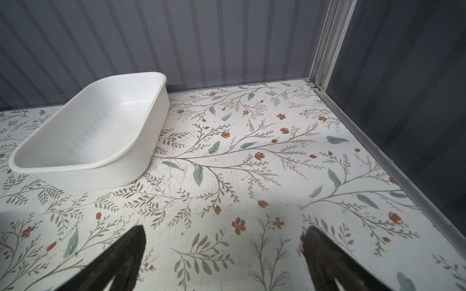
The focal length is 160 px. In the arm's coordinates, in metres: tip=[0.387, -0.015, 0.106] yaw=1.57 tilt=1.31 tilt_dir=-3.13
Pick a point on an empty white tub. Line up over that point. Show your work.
Empty white tub: at (88, 171)
Where the gripper would land: (228, 276)
Gap right in the image ≈ -0.160 m
Gap up in the image ≈ 0.087 m
Image right, in the arm's axes = (cos(yaw), sin(yaw)) = (cos(1.57), sin(1.57)) = (0.001, 1.000)
Image up, in the arm's axes = (-sin(yaw), cos(yaw)) = (-1.000, 0.001)
Move = gap right × image right + gap up × image up = -0.160 × (0.001, 1.000) + 0.087 × (-1.000, 0.001) = (-0.087, -0.160) m
New position = tip + move = (0.387, -0.015) + (-0.087, -0.160) = (0.300, -0.175) m
Length of the move = √((-0.087)² + (-0.160)²) = 0.182 m
Lined up to begin with (within 0.02 m)? 0.182 ≥ 0.02, so no
